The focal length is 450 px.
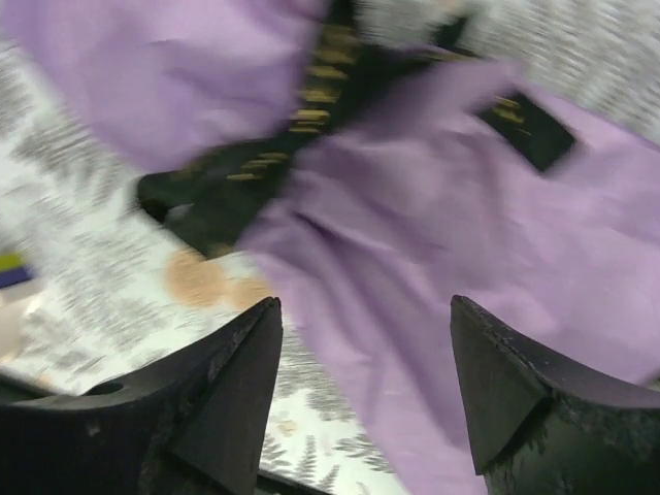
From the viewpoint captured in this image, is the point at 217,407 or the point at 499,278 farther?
the point at 499,278

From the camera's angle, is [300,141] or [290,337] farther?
[290,337]

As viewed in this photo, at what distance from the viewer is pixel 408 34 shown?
0.811 ft

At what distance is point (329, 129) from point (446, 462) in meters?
0.17

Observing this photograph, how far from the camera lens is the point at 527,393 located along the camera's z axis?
7.6cm

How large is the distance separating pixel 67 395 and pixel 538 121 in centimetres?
34.5

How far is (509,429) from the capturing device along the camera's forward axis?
8.6 cm

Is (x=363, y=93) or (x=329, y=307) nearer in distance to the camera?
(x=363, y=93)

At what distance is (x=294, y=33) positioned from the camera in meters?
0.22

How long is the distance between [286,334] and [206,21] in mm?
182

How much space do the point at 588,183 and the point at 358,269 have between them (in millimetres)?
120

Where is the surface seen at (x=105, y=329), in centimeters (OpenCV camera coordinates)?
(-14.9, 5.5, 30.9)

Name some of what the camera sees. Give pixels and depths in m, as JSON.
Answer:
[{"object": "ribbon", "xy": [236, 191], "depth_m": 0.211}, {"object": "paper", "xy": [463, 226], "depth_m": 0.224}]

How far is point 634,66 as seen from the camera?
230mm

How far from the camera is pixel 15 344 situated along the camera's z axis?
31.3 centimetres

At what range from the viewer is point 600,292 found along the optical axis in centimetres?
21.4

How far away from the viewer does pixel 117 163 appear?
0.29m

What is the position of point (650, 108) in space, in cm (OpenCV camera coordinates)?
(17.8, -7.7, 23.2)
